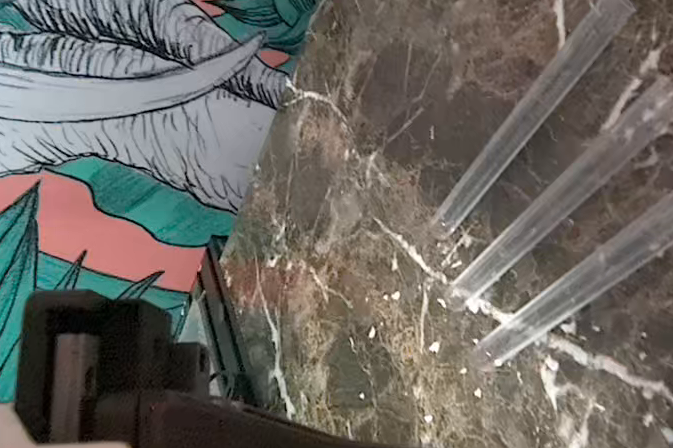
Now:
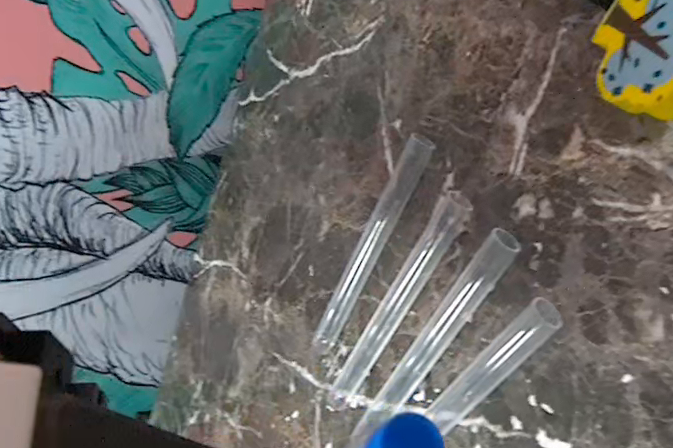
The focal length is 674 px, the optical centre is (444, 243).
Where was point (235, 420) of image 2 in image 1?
[322, 278]
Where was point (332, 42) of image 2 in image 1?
out of view
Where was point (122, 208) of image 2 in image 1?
[212, 13]
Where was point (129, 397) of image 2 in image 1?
[205, 219]
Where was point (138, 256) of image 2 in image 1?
[225, 70]
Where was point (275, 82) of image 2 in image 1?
out of view
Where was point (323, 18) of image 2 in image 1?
out of view
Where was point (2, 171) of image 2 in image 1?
out of view
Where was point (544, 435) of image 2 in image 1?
out of view
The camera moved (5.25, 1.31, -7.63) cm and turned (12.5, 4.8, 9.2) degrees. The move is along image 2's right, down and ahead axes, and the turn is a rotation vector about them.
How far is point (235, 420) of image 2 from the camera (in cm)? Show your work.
Same point in image 1: (322, 278)
Lens distortion: small, but non-square pixels can throw off triangulation
Depth ≈ 54.2 cm
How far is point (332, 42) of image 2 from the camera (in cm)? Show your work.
Same point in image 1: out of view, so can't triangulate
Depth ≈ 55.2 cm
